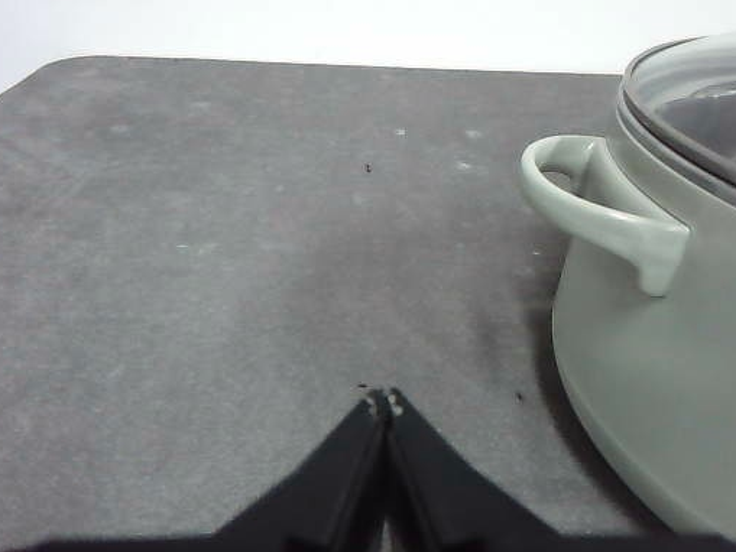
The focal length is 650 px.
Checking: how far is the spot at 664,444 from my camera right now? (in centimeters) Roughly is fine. Roughly 22 cm.
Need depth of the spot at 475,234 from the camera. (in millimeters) Roughly 427 mm.
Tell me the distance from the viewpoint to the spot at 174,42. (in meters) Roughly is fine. Roughly 0.74 m.
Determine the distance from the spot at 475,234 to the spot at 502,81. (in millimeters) Roughly 344 mm.
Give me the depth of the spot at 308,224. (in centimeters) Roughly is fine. Roughly 44 cm.
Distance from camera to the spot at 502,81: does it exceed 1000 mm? No.
